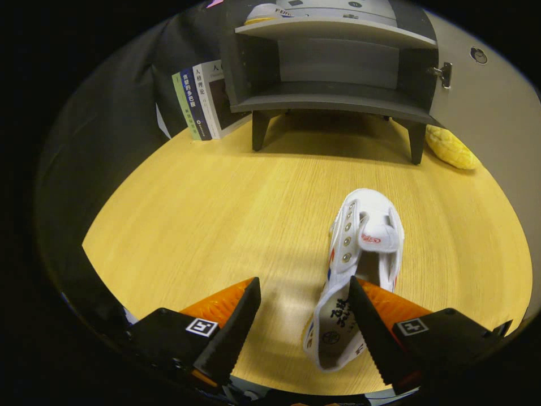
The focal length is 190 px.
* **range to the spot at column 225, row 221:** 273 mm
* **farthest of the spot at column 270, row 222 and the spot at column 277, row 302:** the spot at column 270, row 222
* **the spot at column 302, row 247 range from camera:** 220 mm
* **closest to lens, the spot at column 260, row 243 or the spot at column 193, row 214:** the spot at column 260, row 243
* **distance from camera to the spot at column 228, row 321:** 82 mm
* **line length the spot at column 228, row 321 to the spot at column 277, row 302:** 117 mm
